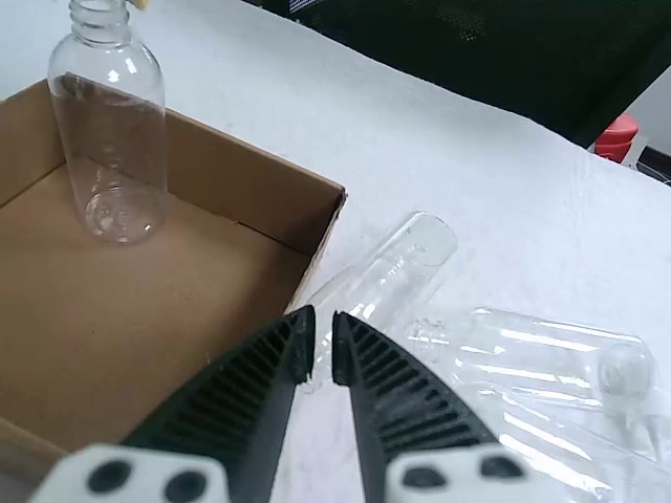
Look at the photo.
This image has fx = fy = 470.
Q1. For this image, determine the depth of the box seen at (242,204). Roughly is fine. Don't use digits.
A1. Two hundred forty-five millimetres.

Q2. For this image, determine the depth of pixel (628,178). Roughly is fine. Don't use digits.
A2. Four hundred one millimetres.

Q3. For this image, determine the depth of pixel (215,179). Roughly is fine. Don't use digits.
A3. Two hundred forty millimetres.

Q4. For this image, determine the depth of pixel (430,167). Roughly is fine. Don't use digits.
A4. Three hundred forty-two millimetres.

